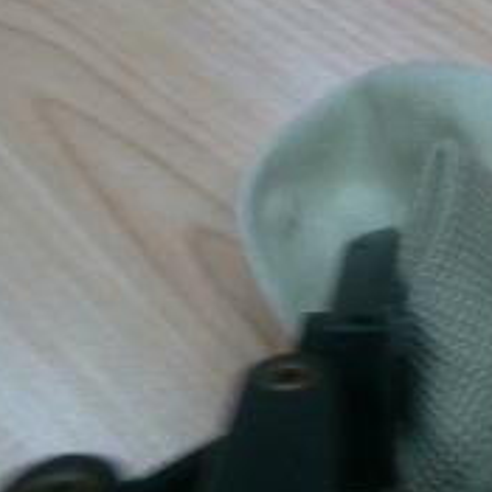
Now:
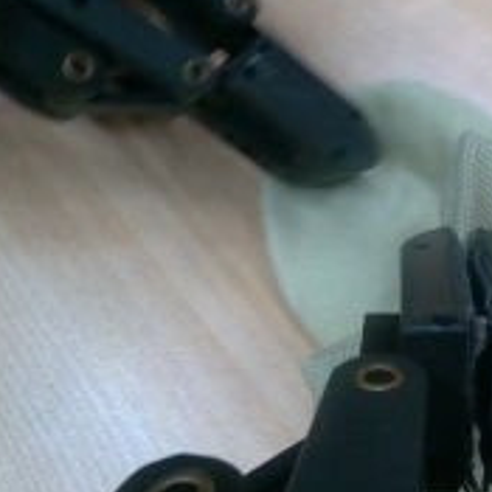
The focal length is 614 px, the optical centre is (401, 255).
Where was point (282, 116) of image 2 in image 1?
moved
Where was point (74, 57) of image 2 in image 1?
moved
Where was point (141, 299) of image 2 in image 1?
out of view
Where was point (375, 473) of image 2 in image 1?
on the gripper
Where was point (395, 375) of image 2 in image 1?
on the gripper
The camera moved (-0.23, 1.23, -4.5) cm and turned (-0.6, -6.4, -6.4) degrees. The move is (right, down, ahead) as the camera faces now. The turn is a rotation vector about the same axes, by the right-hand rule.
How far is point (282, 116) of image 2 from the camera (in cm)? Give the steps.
In image 1: it moved, so can't triangulate
Depth by eye ≈ 13.7 cm
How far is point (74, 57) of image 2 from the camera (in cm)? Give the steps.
In image 1: it moved, so can't triangulate
Depth by eye ≈ 11.7 cm
